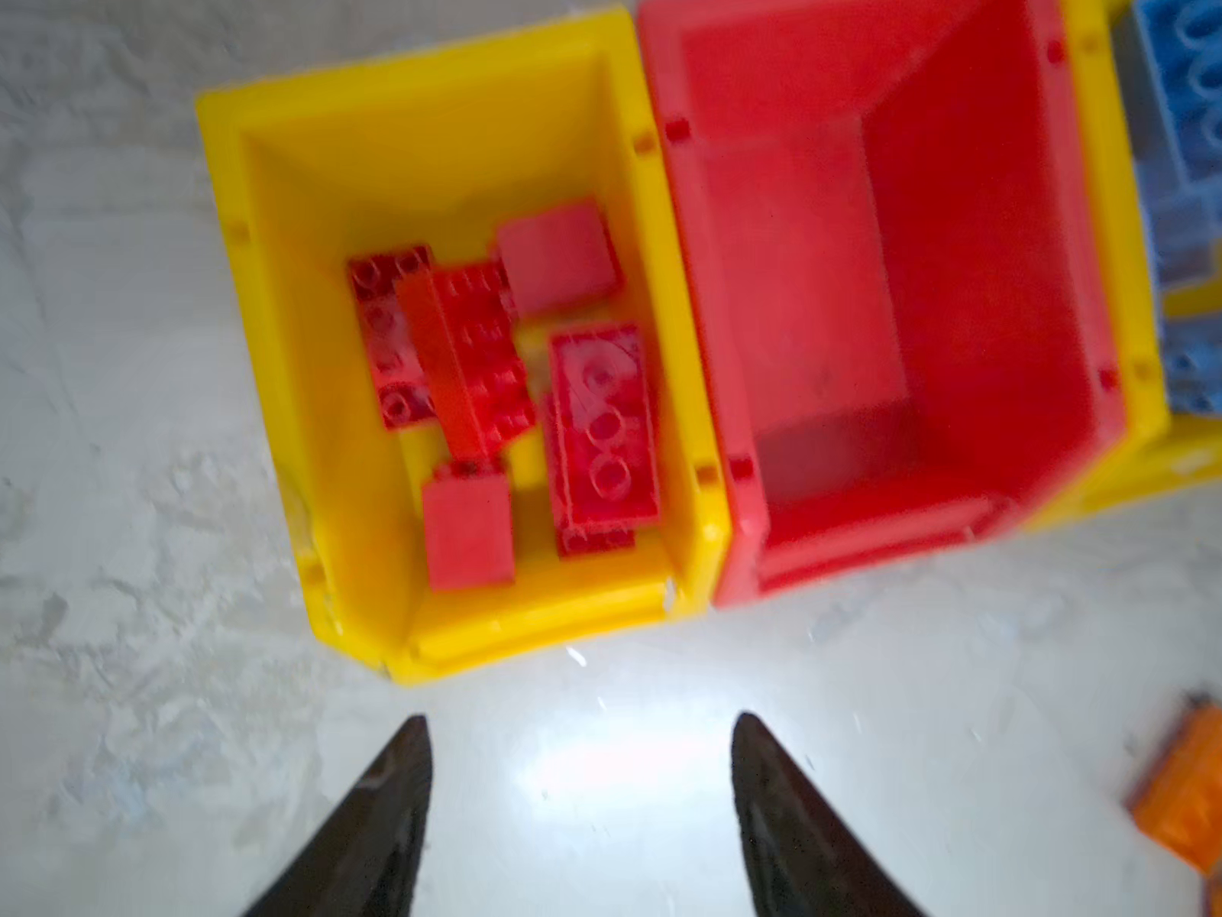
(1) Teleop here, how wide is the yellow bin at column 402, row 150 so I can set the jaws in cm?
Solution: About 11.9 centimetres.
(2) So how far away from us is the yellow bin at column 402, row 150 in this picture in cm?
Solution: I'd estimate 15.9 centimetres.
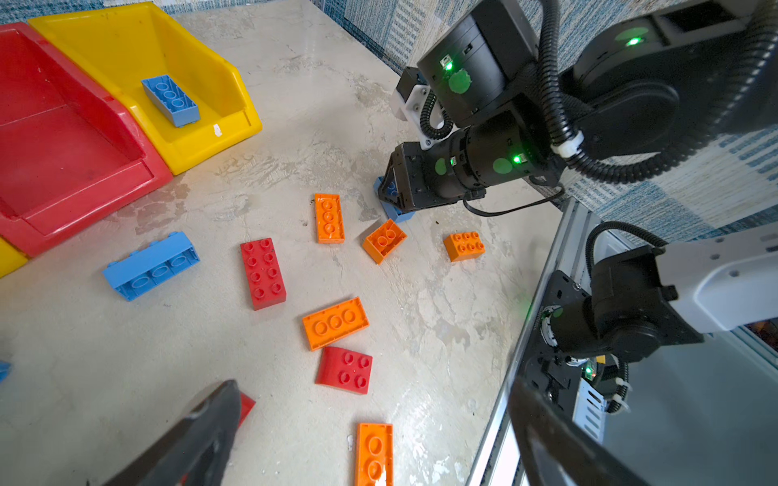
(3) So how far away from us is the blue brick at column 133, row 276 in this picture in cm?
Solution: I'd estimate 22.7 centimetres.
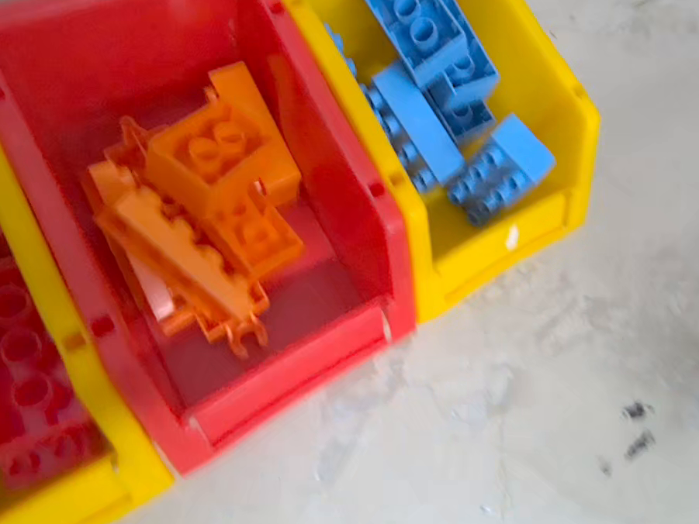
(4) So how far away from us is the blue lego at column 513, row 163 in this picture in cm?
Solution: I'd estimate 25.5 centimetres.
